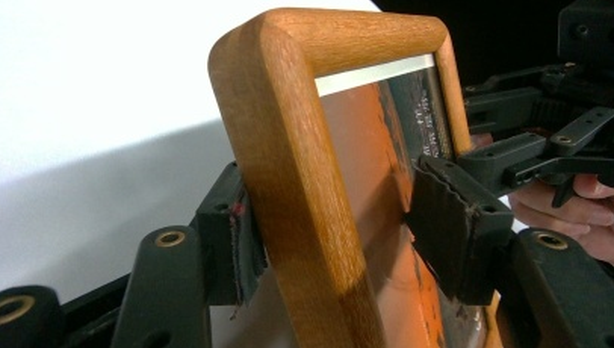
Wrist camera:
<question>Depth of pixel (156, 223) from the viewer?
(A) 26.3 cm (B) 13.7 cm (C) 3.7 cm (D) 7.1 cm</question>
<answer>B</answer>
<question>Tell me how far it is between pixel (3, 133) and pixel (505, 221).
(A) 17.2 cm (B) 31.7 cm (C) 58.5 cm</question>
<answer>A</answer>
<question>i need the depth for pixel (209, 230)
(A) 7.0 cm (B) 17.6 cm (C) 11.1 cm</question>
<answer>A</answer>
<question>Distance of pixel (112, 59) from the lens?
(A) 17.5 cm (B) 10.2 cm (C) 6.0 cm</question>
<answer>A</answer>
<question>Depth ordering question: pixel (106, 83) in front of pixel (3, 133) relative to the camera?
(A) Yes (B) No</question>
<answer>B</answer>
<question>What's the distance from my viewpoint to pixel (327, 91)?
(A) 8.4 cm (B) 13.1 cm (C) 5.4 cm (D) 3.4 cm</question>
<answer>A</answer>
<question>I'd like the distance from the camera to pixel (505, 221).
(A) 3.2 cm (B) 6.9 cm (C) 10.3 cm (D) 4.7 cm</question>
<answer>B</answer>
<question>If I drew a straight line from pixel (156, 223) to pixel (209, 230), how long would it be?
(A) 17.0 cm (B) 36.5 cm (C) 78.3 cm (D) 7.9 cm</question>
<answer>D</answer>
